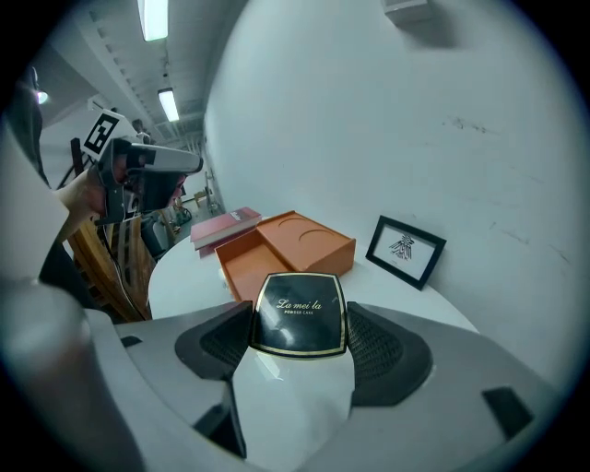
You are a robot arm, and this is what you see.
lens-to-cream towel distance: Can't see any cream towel
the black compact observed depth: 8.4 cm
